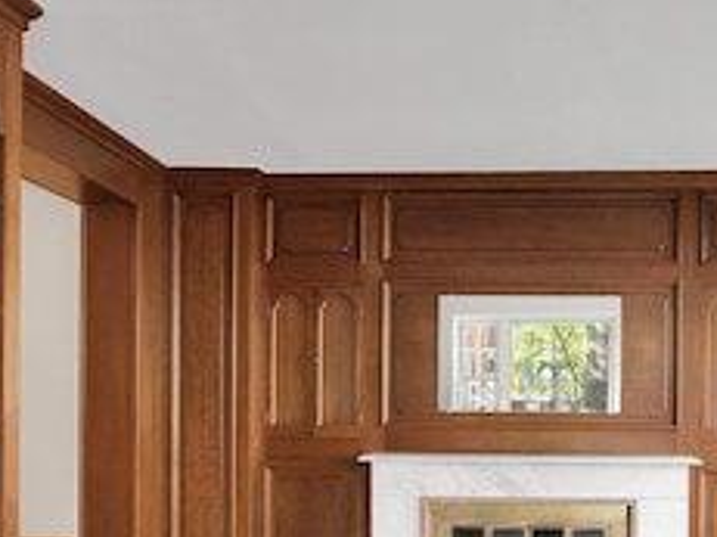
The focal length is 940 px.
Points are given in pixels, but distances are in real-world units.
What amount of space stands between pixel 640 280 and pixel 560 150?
3.11 feet

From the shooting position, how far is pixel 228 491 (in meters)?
5.42

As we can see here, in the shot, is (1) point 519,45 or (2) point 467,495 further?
(2) point 467,495

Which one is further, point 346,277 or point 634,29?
point 346,277

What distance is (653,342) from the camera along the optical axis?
17.0 ft

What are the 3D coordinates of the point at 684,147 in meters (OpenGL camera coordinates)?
(1.63, 0.60, -4.64)

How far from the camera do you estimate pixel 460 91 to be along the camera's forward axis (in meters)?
4.00

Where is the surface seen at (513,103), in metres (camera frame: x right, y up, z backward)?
(0.68, 0.69, -4.11)

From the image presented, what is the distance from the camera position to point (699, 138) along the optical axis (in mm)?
4460

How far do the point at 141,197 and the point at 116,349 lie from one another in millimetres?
819

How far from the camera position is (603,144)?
4668mm

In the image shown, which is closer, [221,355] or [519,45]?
[519,45]

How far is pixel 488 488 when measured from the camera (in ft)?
16.5

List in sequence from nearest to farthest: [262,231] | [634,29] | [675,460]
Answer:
[634,29], [675,460], [262,231]

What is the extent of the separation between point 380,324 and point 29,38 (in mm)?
2433

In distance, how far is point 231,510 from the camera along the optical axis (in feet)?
17.7

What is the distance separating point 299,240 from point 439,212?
0.83m

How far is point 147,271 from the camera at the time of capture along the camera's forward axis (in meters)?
5.45

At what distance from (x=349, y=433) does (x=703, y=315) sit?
7.00ft

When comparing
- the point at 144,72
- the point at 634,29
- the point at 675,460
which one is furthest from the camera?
the point at 675,460

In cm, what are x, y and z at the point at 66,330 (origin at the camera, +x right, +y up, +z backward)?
(-180, -43, -641)

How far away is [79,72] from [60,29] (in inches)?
19.3

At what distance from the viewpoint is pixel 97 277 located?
5.39 meters
